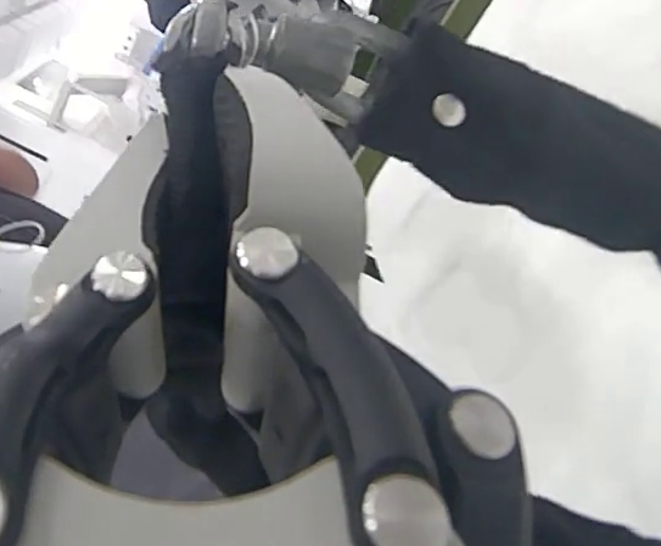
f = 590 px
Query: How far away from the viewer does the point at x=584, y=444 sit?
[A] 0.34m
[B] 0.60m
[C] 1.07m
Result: A
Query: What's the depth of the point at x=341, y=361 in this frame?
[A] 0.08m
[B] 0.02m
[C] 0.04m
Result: A
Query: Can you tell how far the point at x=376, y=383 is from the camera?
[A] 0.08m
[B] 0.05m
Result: A
